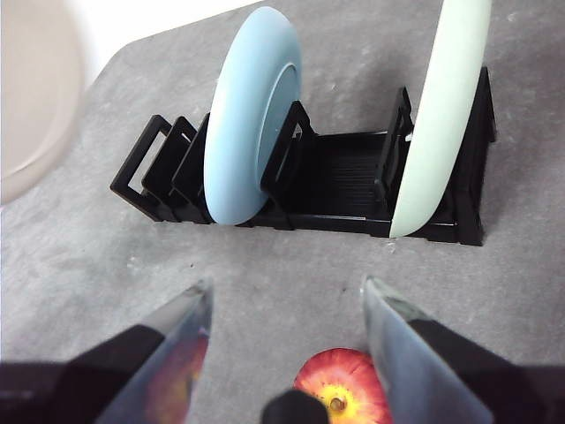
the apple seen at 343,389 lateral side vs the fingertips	right
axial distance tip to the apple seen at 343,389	76 millimeters
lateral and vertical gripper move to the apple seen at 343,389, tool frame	right by 34 millimeters, down by 121 millimeters
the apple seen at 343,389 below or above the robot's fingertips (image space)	below
